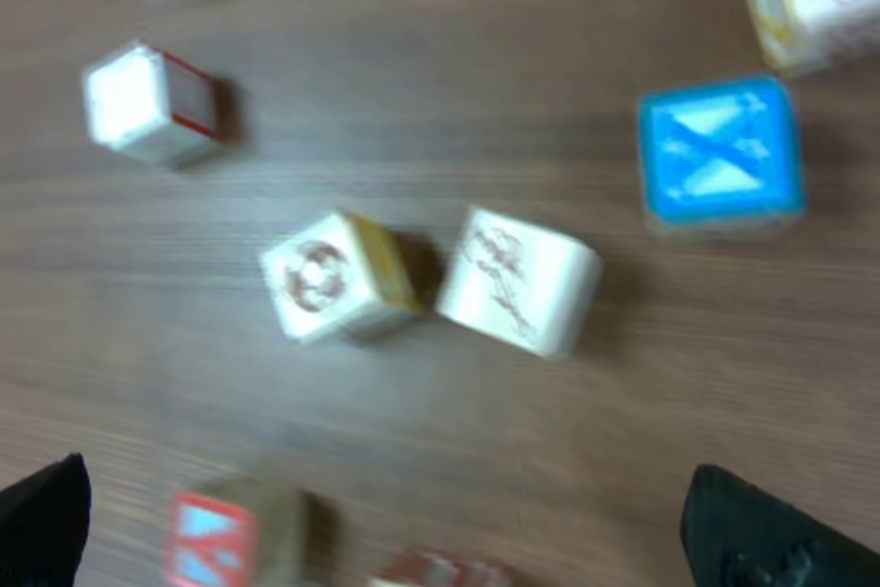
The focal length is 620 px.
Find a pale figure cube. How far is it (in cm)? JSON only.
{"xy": [520, 281], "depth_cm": 15.6}
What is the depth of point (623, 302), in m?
0.174
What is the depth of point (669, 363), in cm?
16.7
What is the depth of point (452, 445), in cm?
19.0
